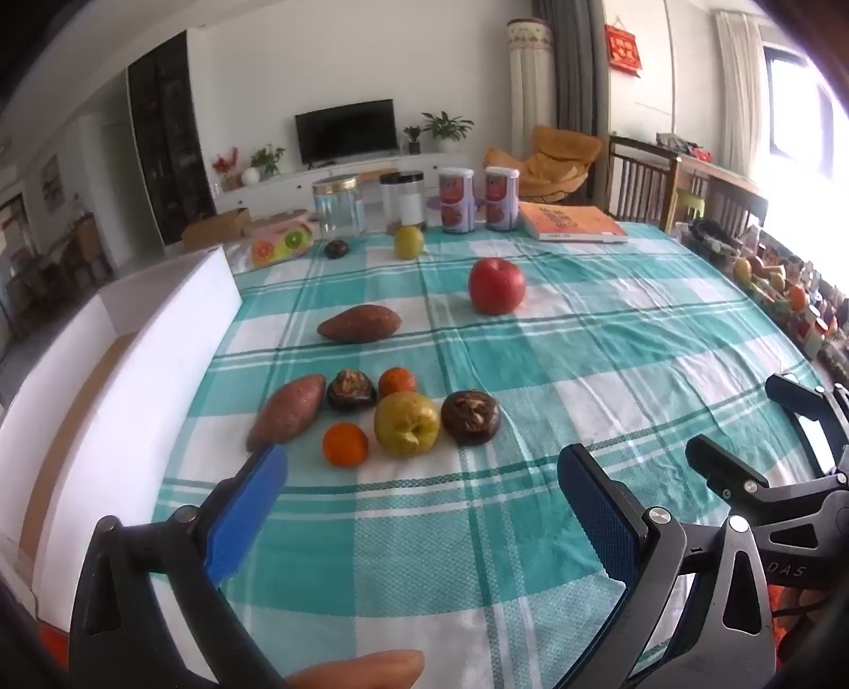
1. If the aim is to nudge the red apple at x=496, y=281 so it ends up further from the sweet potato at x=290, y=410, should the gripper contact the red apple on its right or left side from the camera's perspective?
left
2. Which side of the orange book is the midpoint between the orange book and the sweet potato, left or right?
left
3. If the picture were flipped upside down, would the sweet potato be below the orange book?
no
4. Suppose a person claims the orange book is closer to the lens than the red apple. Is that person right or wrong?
wrong
